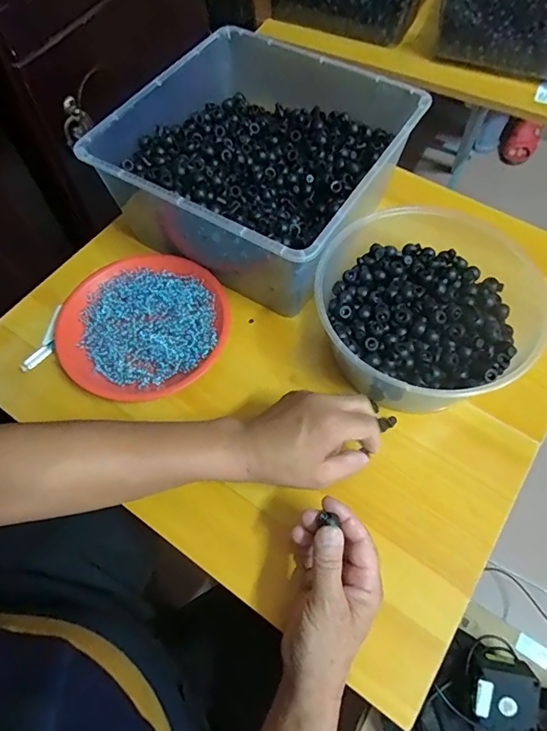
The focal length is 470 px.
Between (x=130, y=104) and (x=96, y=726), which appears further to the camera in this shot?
(x=130, y=104)

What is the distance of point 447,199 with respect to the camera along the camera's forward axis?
1.980 ft

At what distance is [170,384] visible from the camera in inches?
20.16

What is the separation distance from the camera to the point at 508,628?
2.265 feet

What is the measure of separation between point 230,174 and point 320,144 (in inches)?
5.04

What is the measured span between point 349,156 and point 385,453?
0.376 meters

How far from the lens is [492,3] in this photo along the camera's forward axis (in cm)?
87.9

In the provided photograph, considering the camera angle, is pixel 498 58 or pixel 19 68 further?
pixel 498 58

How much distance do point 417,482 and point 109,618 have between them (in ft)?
1.104

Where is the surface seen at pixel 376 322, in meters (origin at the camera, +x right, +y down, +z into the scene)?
(0.110, -0.045, 0.498)

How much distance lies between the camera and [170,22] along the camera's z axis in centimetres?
111.2

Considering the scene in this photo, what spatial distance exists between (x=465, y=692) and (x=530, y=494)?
22.61 inches

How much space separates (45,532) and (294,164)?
51.6 centimetres

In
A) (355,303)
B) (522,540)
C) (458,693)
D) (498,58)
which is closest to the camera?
(355,303)

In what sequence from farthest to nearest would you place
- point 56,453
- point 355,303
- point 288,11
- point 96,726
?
point 288,11, point 355,303, point 56,453, point 96,726

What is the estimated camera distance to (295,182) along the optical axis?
602mm

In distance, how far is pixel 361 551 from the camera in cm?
38.5

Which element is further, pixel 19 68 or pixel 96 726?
pixel 19 68

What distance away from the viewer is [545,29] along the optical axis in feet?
2.938

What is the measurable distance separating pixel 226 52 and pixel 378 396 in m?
0.512

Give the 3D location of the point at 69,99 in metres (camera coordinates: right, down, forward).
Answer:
(-0.264, -0.344, 0.611)

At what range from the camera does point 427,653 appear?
16.18 inches

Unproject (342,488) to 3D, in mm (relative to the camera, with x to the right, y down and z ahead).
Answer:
(71, 126, 478)
